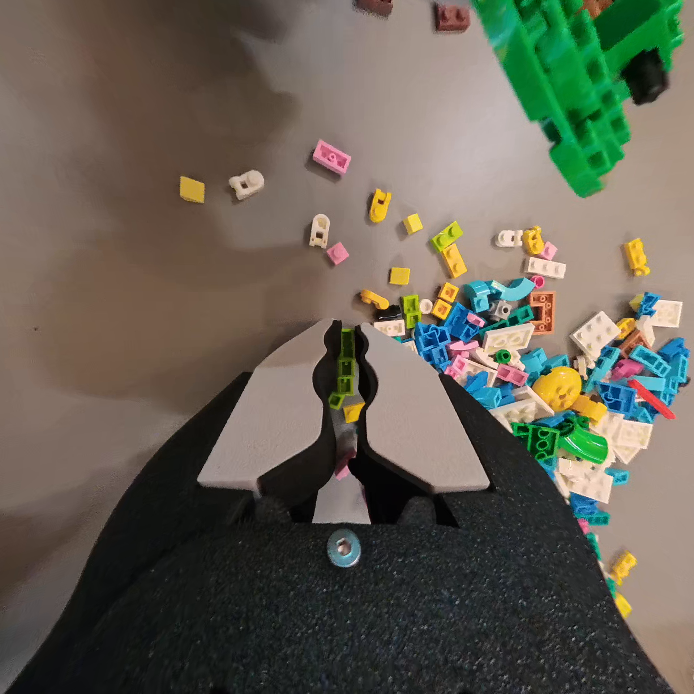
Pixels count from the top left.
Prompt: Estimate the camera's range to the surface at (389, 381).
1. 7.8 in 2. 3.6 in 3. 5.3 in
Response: 2

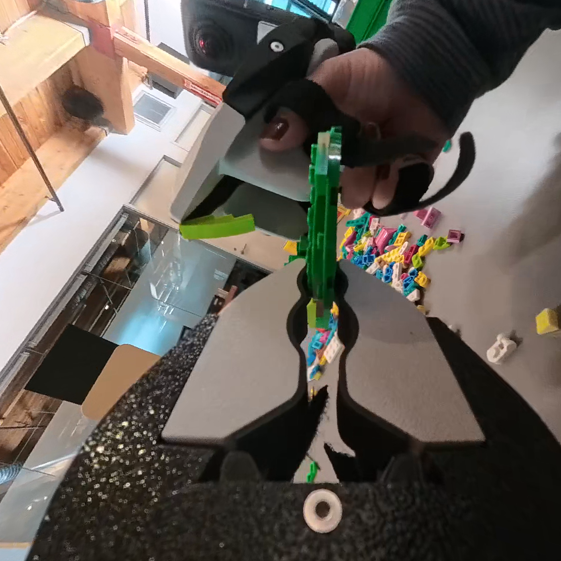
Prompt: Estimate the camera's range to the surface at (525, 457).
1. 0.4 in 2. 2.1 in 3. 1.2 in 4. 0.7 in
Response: 2

